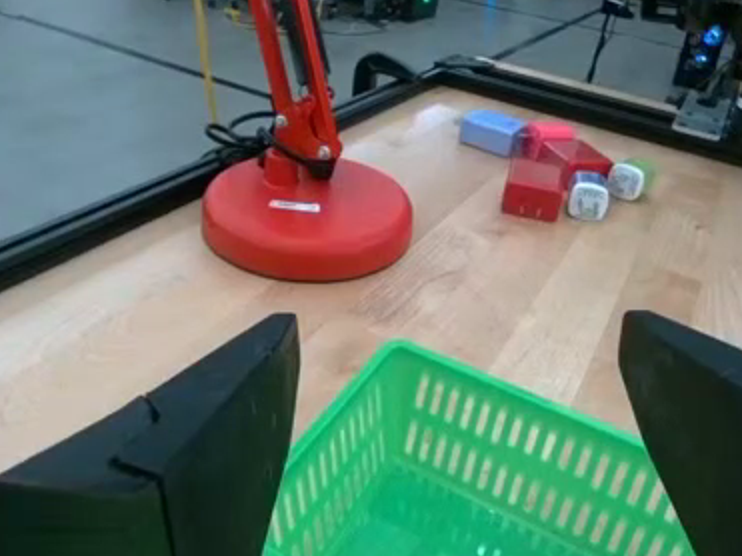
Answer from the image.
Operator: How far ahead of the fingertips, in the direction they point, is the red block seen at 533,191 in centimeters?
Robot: 38.6 cm
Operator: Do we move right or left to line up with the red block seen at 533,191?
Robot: right
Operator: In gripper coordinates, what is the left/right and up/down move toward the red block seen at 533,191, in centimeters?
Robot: right by 9.4 cm; down by 9.5 cm
